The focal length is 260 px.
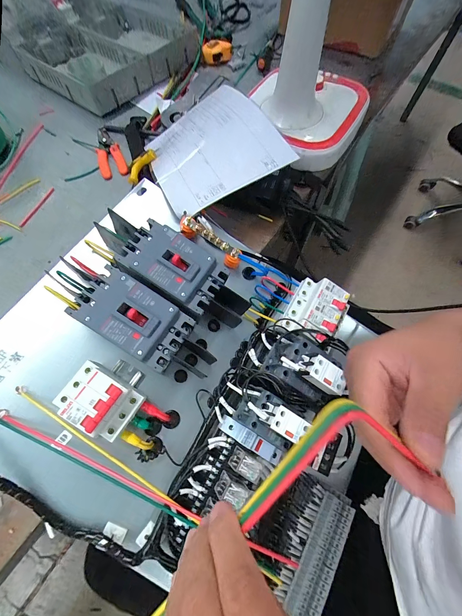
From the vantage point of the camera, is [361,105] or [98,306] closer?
[98,306]

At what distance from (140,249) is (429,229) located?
1.36 m

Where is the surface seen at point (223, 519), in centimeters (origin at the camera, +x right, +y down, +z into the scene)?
(-0.4, 12.8, 15.7)

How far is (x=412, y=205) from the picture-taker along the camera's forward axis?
1237mm

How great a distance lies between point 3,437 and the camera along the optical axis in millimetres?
309

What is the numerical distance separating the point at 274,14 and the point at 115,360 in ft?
3.71

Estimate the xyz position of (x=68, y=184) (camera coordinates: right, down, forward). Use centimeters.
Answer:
(-32.6, -24.7, 51.9)

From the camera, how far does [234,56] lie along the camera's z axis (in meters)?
0.69

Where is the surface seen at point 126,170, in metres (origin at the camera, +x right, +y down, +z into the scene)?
(-0.212, -0.278, 0.524)

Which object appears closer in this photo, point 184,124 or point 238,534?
point 238,534

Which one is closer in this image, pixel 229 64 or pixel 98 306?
pixel 98 306

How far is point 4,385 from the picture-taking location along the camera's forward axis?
0.31m

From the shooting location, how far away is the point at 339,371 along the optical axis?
262 mm

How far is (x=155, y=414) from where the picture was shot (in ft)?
1.03

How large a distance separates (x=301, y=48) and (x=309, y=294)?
1.475ft

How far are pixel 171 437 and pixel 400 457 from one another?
269 millimetres

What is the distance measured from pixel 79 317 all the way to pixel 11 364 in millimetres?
115

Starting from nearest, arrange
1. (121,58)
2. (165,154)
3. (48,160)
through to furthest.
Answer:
(165,154)
(48,160)
(121,58)

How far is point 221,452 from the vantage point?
1.028ft

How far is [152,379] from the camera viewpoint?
0.35 m

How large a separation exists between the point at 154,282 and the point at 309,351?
202mm

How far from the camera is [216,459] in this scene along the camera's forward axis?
312mm

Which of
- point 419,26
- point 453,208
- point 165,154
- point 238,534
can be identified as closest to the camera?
point 238,534
